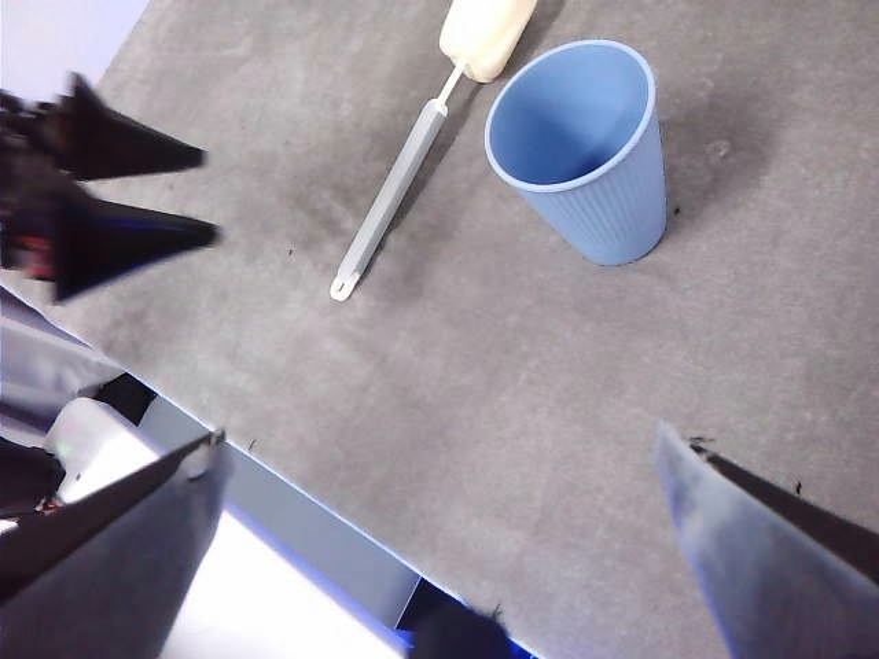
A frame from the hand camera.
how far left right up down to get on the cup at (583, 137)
7.6 centimetres right / 4.5 centimetres up.
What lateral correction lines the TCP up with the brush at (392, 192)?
4.3 centimetres left.
